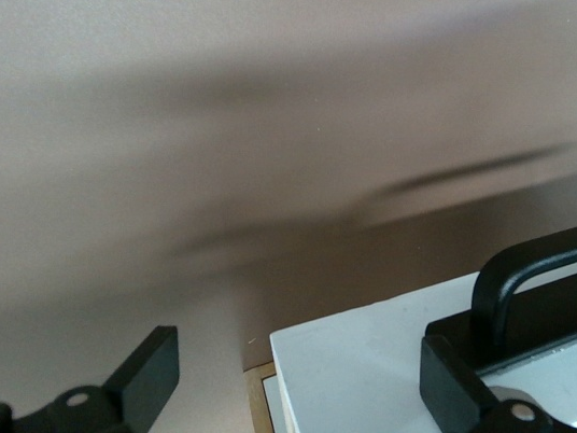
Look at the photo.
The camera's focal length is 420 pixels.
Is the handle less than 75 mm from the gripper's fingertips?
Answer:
No
